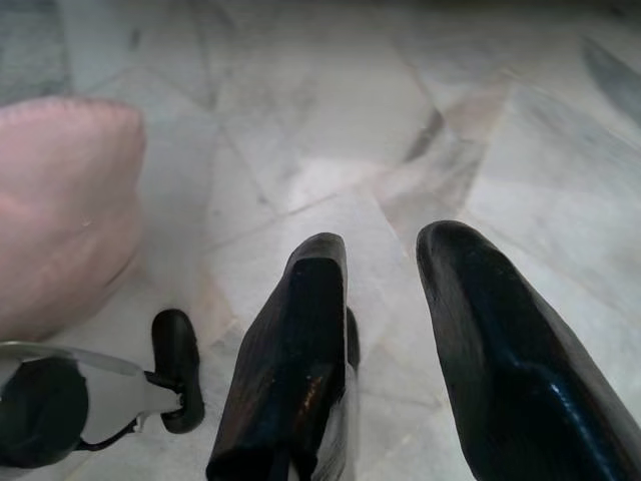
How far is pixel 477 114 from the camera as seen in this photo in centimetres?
71.1

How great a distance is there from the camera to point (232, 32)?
2.533 feet

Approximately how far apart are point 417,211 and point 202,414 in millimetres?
471

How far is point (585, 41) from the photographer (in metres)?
0.80

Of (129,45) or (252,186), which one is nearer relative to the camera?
(252,186)

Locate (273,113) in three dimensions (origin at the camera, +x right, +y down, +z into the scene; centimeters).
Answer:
(-7.8, -20.5, 71.0)

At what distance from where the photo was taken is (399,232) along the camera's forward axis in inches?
26.56

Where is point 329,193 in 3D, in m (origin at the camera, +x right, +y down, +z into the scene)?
(0.018, -0.061, 0.676)

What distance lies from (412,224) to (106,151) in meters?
0.48

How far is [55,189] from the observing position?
0.32 metres

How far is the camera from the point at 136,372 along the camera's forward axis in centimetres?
43.8

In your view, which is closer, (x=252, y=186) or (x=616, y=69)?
(x=252, y=186)

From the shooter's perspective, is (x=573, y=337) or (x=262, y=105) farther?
(x=262, y=105)

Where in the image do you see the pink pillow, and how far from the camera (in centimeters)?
(60,201), 33.0 centimeters

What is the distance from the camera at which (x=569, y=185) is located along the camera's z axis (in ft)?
2.22

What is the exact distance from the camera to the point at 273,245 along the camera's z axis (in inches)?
26.42

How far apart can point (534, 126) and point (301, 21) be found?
0.48 metres

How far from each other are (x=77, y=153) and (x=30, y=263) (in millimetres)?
102
